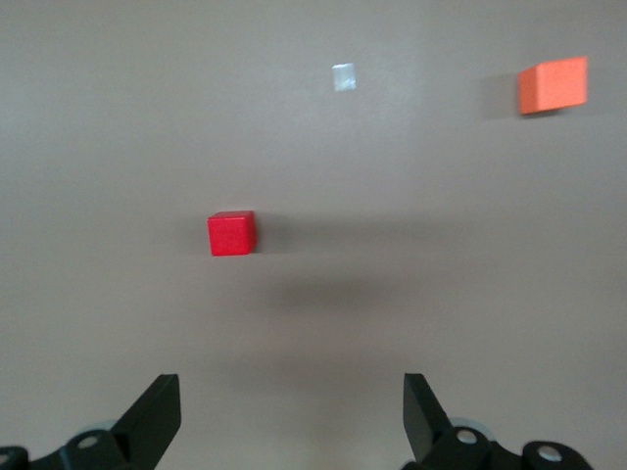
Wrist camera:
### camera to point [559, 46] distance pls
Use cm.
Point [559, 46] sits about 44.5 cm away.

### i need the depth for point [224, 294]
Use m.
Its depth is about 0.536 m.

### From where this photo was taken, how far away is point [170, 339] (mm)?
I'd estimate 556 mm.

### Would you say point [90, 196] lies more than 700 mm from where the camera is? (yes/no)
No

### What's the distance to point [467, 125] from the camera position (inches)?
18.5 in.

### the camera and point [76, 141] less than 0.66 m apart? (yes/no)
Yes

